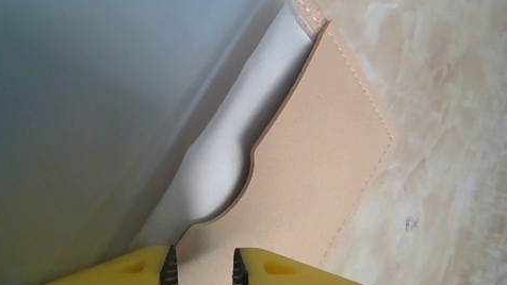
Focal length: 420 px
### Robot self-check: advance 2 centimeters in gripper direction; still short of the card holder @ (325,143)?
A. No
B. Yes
B.

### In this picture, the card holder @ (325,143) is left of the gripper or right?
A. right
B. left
A.

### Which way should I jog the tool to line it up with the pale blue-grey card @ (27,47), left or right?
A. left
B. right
A.

